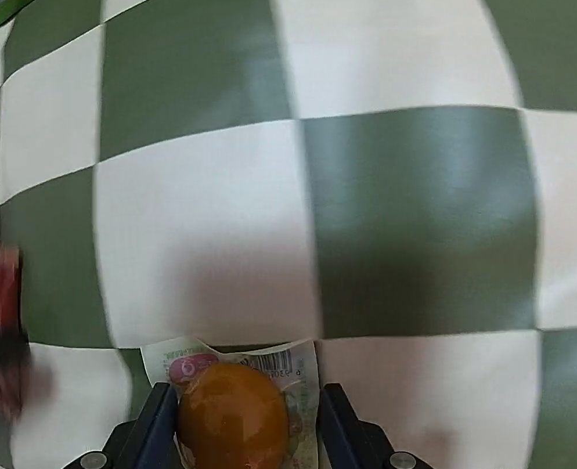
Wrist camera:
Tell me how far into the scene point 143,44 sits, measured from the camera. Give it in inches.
Depth: 5.2 in.
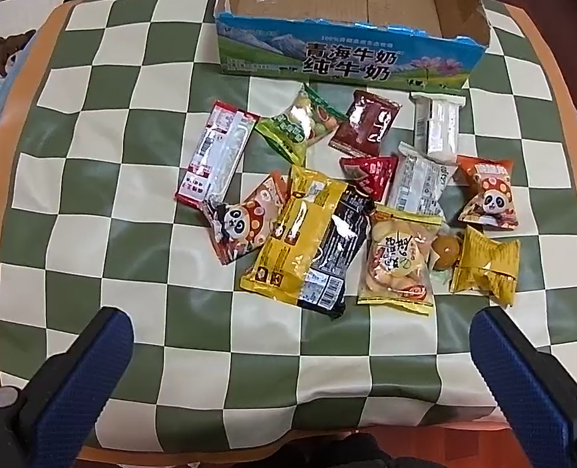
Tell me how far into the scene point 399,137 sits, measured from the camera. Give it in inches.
Depth: 19.4 in.
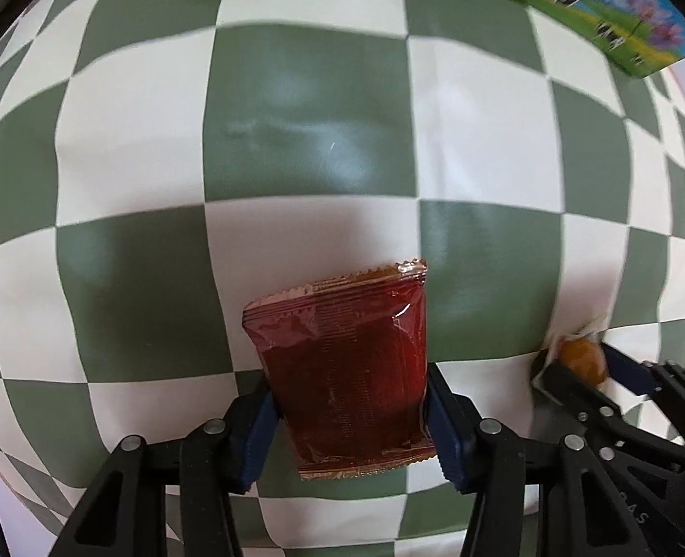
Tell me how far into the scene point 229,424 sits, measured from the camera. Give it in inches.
Depth: 3.1 in.
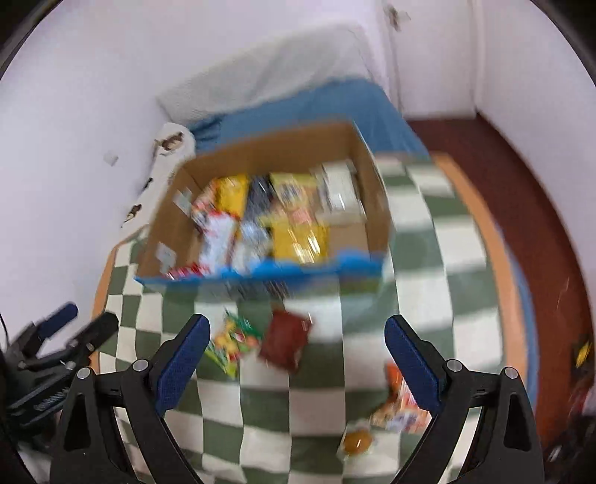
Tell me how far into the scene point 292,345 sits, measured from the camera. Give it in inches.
Depth: 11.5 in.
